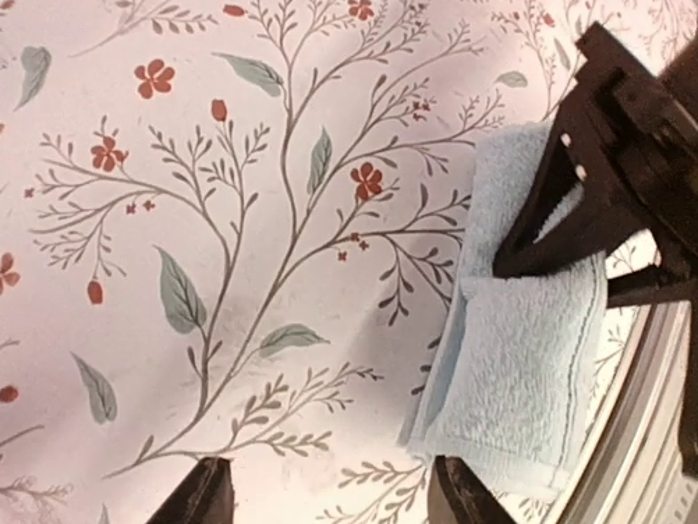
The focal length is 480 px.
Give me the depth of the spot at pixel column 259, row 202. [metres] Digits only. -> 0.175
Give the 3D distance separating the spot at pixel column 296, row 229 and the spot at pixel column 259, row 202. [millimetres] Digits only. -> 17
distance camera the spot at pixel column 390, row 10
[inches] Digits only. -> 8.4
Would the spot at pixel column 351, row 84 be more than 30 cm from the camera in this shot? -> No.
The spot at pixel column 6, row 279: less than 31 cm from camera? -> Yes.
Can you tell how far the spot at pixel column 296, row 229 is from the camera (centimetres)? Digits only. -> 18.0
